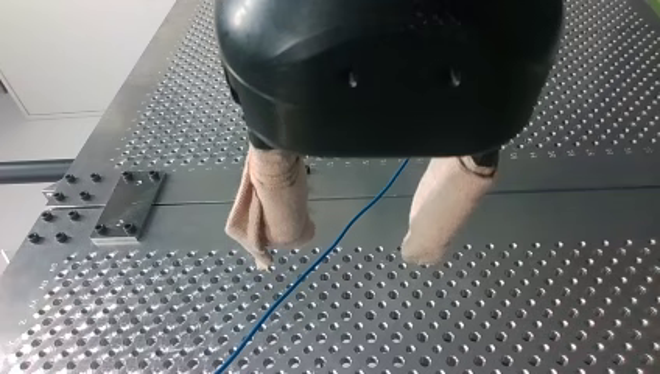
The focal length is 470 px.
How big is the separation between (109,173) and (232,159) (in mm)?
143

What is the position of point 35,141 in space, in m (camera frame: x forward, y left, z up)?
(1.837, 1.163, 0.235)

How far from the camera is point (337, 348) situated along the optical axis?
374mm

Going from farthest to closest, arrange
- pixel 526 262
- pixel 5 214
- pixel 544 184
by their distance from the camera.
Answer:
pixel 5 214, pixel 544 184, pixel 526 262

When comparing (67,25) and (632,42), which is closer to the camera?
(632,42)

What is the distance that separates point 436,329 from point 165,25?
2.334 ft

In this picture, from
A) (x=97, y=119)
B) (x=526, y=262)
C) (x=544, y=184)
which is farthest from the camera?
(x=97, y=119)

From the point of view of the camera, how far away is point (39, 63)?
175.4cm

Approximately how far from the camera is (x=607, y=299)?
385 mm

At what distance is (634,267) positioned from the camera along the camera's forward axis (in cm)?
40.3

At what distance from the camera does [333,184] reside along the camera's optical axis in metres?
0.506

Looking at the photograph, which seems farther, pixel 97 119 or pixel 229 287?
pixel 97 119

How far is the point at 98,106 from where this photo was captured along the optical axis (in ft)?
6.132

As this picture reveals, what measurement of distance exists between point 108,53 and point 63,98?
33.0cm

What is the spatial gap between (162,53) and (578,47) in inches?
24.37

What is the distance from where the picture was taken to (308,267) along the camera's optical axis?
0.431 m

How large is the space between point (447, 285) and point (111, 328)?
288 millimetres

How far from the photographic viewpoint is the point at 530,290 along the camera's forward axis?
0.395 metres

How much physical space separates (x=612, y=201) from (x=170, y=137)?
497 millimetres

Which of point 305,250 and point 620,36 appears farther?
point 620,36

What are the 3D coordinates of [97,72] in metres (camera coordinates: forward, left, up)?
(1.758, 0.881, 0.478)

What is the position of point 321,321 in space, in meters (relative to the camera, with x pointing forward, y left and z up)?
(0.390, 0.012, -0.099)

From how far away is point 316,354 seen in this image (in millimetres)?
370
